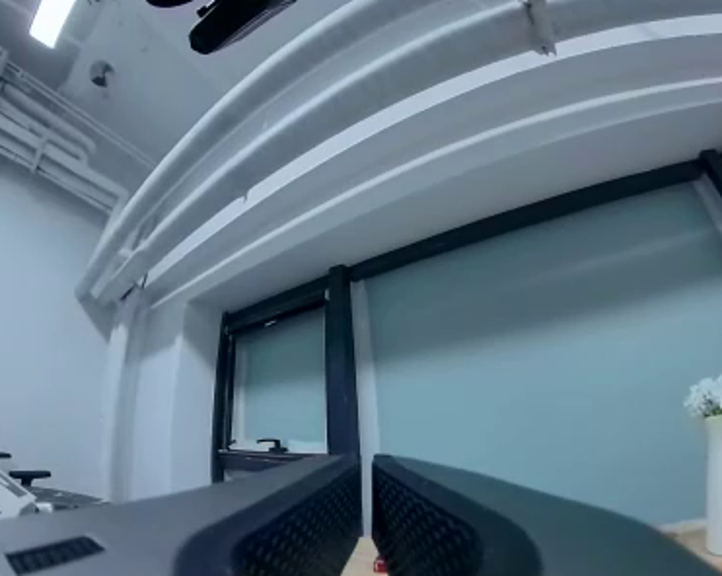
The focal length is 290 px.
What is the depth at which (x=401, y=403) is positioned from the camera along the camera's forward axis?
41.36 inches

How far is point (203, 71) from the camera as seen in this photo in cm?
169.7

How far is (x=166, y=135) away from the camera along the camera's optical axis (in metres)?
2.08

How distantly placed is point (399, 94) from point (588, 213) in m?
0.81

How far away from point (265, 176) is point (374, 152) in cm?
42.4

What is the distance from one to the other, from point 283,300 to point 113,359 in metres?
1.29

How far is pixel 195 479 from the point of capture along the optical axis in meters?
1.23

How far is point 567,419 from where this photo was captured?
734 mm

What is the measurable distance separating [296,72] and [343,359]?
3.342 feet

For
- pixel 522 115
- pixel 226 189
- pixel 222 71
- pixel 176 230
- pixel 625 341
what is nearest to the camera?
pixel 625 341

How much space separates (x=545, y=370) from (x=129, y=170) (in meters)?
3.23

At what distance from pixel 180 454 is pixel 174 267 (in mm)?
1065

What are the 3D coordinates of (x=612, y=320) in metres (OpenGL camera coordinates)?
(0.813, -0.089, -0.765)

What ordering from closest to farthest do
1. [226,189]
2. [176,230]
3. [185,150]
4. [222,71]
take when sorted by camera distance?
[185,150]
[226,189]
[176,230]
[222,71]

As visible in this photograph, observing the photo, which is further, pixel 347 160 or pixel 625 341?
pixel 347 160

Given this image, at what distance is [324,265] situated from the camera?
1.36m

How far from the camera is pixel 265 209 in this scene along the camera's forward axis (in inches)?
51.29

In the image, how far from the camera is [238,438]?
1.42 metres

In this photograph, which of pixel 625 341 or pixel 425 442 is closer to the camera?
pixel 625 341

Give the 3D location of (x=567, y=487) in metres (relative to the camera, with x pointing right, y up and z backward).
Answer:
(0.625, -0.594, -0.650)

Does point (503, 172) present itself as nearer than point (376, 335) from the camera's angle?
Yes

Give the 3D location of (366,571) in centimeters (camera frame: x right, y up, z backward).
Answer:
(0.6, -55.3, -42.6)

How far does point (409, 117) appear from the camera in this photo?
945mm
